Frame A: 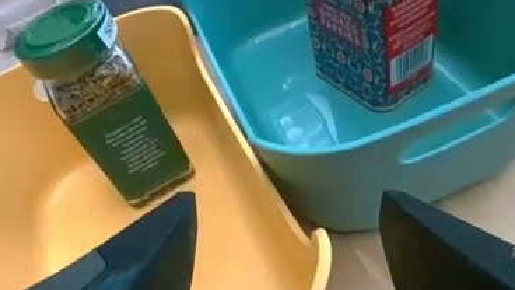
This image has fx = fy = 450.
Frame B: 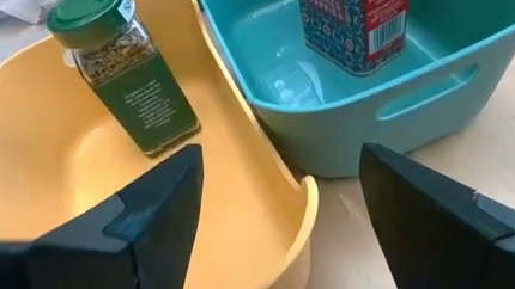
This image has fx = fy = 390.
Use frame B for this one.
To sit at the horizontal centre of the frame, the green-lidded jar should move right.
